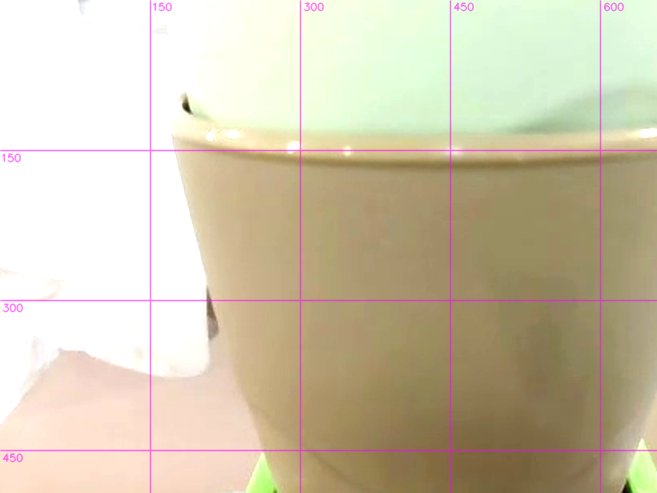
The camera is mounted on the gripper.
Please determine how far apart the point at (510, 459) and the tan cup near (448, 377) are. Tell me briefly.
Around 0.7 in, point to point.

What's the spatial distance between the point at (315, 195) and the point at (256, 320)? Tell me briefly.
~0.8 in

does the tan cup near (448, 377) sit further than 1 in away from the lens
yep

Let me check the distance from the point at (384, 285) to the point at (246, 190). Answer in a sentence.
It's about 0.7 in.

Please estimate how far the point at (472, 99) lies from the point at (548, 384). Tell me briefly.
roughly 1.3 in

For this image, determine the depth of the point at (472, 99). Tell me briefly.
2.2 in, roughly.

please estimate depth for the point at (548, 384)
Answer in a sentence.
I'd say 2.6 in.

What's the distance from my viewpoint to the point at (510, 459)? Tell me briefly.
About 2.8 in from the camera.

